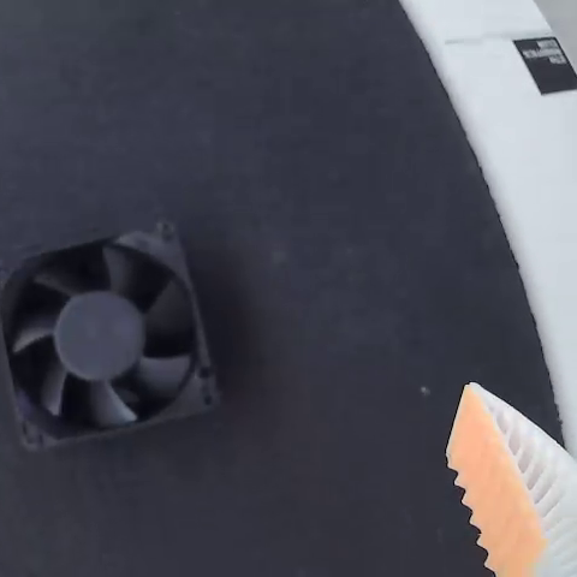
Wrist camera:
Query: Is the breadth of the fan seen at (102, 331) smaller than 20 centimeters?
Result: Yes
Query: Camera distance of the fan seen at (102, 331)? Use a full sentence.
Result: The distance from the camera to the fan seen at (102, 331) is 304 millimeters.
